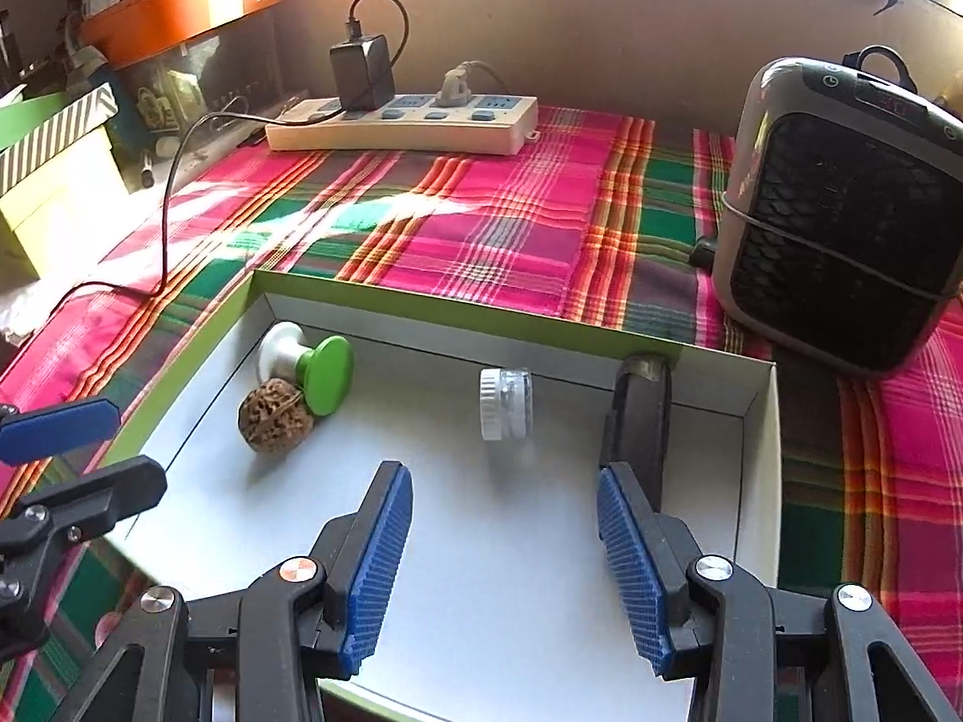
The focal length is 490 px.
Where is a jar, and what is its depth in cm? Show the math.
Location: (505, 404)
Opposite edges: (505, 369), (505, 441)
Apparent size = 441 - 369 = 72 px
True size ≈ 2.6 cm
Distance from the camera = focal length · true size / apparent size = 490 · 2.6 / 72 = 17.7 cm
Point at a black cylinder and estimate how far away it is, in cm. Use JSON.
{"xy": [638, 417], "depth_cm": 16.4}
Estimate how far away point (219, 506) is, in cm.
17.4
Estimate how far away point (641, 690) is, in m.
0.124
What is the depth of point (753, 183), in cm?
17.3
